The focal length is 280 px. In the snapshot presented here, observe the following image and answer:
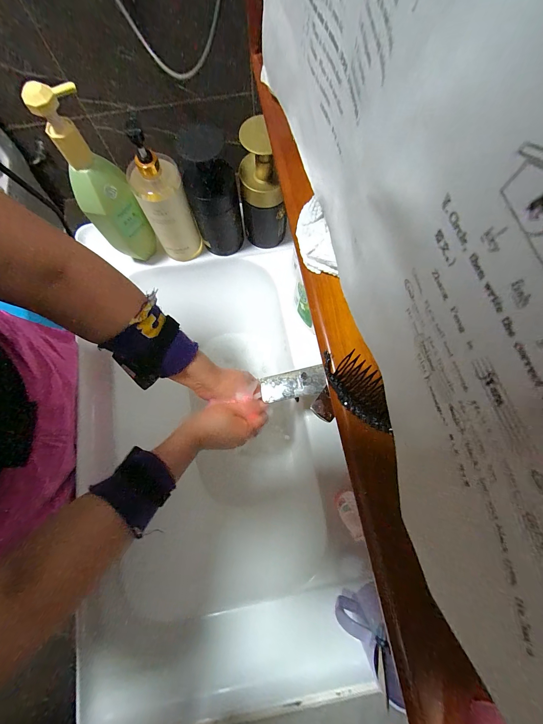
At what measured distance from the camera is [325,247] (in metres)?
0.24

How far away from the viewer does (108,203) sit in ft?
1.37

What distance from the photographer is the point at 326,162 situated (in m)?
0.13

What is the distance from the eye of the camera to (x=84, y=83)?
1.12 m

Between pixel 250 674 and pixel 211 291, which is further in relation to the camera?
pixel 211 291

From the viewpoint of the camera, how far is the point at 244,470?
23.21 inches

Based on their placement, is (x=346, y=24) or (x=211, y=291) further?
(x=211, y=291)

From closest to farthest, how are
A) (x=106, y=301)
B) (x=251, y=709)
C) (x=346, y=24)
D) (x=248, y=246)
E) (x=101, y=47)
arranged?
(x=346, y=24) < (x=106, y=301) < (x=251, y=709) < (x=248, y=246) < (x=101, y=47)

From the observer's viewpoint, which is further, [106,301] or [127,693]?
[127,693]

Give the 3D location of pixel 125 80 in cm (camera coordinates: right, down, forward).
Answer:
(-56.8, -109.7, 109.5)

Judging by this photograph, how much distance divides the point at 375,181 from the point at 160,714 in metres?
0.61

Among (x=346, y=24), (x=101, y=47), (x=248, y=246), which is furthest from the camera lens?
(x=101, y=47)

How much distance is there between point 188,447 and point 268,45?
1.271 ft

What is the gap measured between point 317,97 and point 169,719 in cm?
64.5

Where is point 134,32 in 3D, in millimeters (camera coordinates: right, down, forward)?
(-467, -1121, 954)

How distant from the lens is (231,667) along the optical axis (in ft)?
1.29

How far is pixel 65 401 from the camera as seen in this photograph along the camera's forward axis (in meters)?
0.40

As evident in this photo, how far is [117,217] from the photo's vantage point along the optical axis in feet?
1.43

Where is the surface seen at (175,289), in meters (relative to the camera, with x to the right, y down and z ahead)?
(-0.203, -0.153, 0.596)

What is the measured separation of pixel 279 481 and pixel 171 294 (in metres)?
0.45

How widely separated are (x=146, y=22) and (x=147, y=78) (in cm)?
14.8

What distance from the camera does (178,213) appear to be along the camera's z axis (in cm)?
46.9

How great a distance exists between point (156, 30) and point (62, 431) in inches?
53.51
